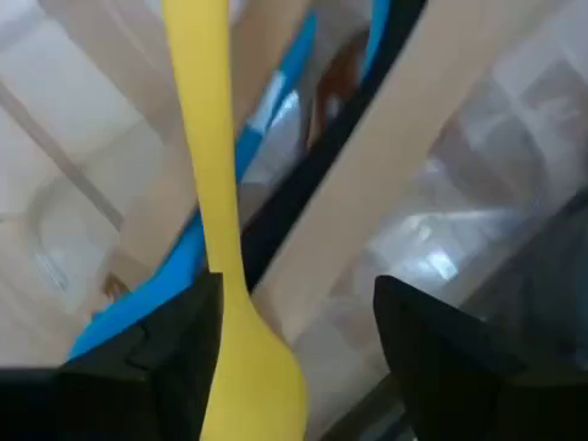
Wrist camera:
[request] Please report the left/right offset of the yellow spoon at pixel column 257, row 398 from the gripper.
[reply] 0.012 m left
